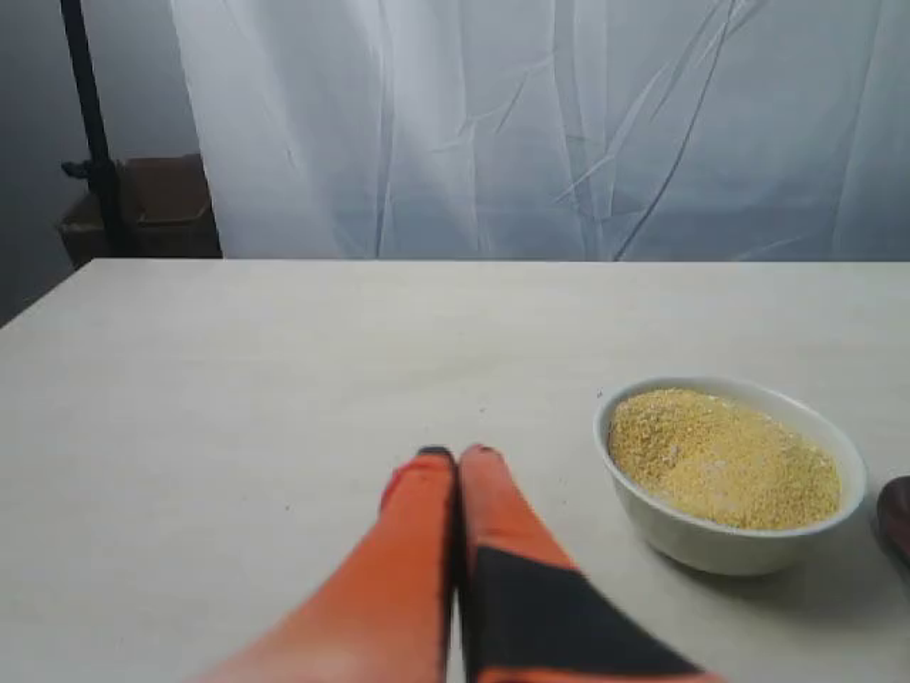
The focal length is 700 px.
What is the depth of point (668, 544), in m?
0.330
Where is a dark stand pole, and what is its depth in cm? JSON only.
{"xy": [90, 128], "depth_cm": 76.0}
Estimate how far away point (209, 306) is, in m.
0.623
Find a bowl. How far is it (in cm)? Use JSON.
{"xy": [728, 477], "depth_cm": 34.1}
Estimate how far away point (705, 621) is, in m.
0.322
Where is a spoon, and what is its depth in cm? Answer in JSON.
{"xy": [896, 520], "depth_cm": 35.9}
